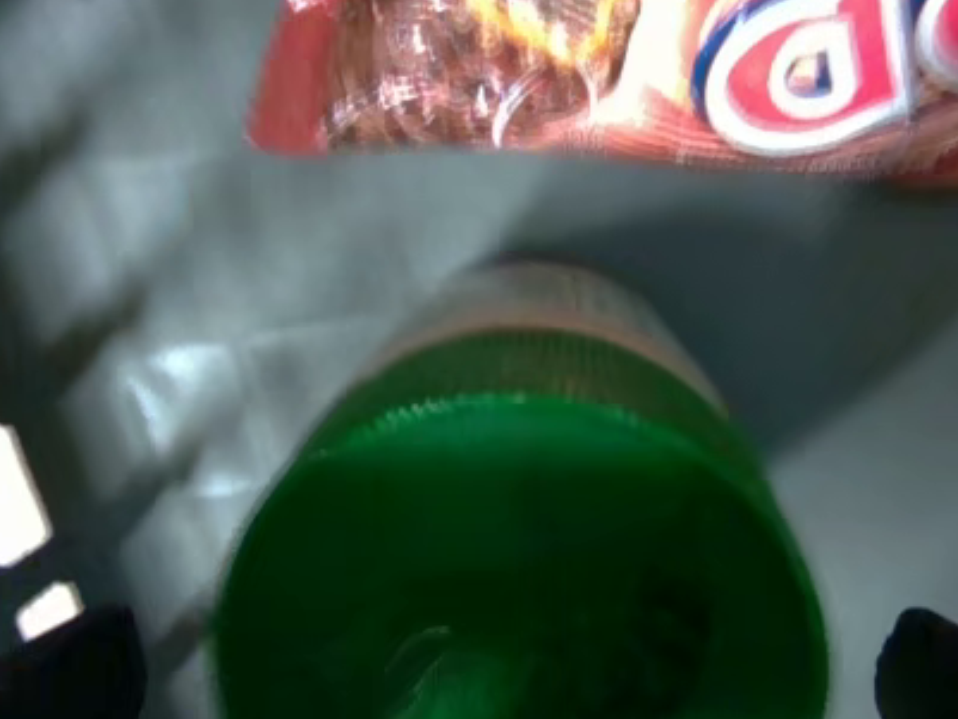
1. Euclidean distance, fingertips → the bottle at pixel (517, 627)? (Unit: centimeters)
1.2 centimeters.
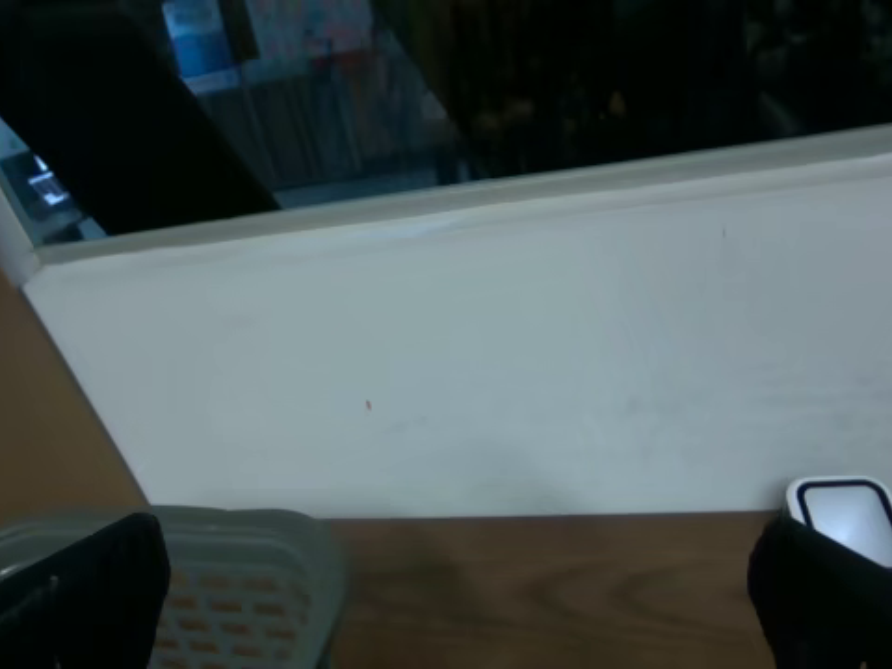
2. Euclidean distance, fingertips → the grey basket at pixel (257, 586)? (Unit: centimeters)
33.6 centimeters.
